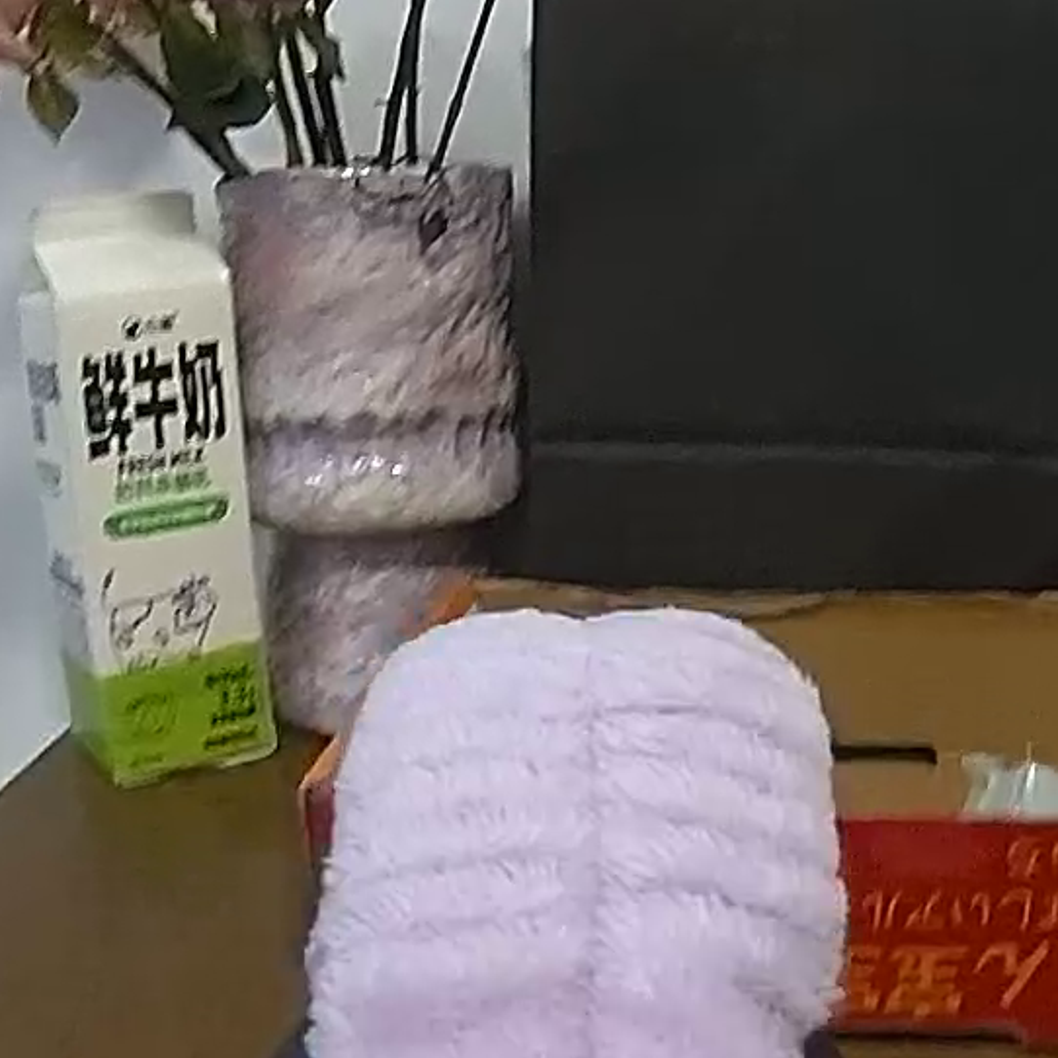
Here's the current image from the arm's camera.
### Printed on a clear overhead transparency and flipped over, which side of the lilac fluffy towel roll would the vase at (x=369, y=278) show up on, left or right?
right

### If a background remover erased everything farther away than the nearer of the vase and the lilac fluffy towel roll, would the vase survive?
no

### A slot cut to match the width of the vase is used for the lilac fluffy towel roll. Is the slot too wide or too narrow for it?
too wide

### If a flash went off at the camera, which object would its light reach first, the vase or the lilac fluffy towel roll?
the lilac fluffy towel roll

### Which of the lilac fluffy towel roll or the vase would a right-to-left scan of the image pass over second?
the vase

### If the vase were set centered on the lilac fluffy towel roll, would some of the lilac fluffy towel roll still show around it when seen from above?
no

